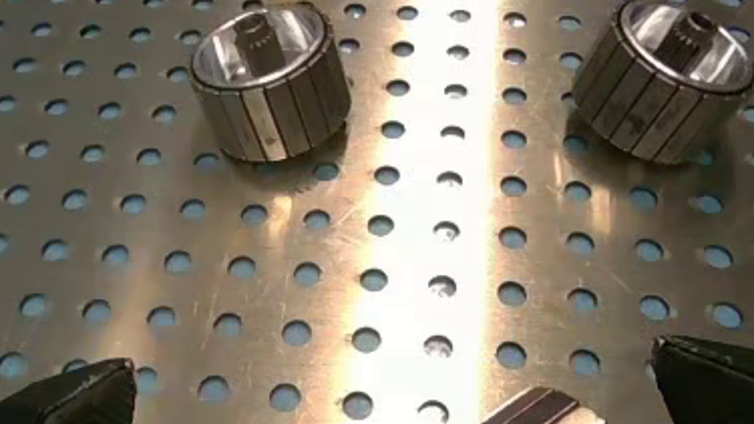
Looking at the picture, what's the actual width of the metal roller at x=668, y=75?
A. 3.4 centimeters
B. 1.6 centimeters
A. 3.4 centimeters
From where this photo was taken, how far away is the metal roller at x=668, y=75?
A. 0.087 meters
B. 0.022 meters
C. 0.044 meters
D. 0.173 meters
D. 0.173 meters
